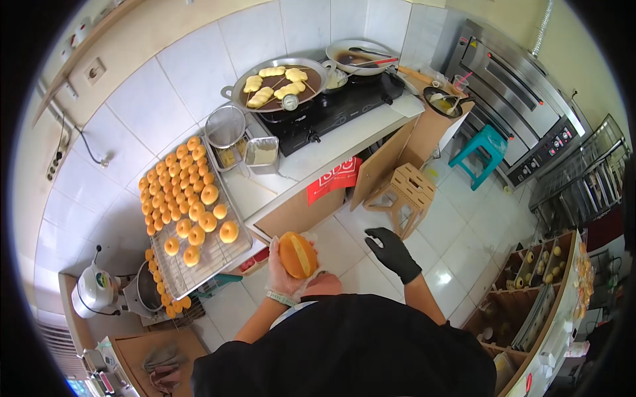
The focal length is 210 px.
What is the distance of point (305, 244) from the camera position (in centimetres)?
49.4

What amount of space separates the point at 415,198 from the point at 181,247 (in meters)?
1.122

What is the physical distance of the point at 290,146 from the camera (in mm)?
698

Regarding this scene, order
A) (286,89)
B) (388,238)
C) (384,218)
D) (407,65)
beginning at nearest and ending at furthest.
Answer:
(388,238) → (286,89) → (407,65) → (384,218)

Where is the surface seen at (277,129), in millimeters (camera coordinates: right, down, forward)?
(-178, -272, 699)

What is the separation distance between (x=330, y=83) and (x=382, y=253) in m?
0.705

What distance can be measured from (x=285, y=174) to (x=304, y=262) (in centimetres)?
36.4

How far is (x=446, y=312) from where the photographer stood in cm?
118.2

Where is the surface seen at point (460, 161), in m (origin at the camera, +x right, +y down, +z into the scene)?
(1.222, -0.389, 1.529)

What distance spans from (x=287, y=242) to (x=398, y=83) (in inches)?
33.82

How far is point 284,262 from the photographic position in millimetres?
458

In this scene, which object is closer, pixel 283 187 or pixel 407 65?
pixel 283 187

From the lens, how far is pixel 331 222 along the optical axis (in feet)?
4.313

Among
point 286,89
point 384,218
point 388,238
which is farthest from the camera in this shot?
point 384,218

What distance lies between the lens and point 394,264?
411 mm

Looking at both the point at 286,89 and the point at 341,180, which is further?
the point at 341,180

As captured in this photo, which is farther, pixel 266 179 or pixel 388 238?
pixel 266 179

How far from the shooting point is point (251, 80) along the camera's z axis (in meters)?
0.645

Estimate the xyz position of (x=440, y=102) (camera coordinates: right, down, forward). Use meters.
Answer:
(0.593, -0.525, 0.835)

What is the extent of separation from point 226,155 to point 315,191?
0.399 meters

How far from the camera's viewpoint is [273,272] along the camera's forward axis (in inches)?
17.30

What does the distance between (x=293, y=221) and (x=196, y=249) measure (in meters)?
0.482

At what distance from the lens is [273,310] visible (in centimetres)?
39.0
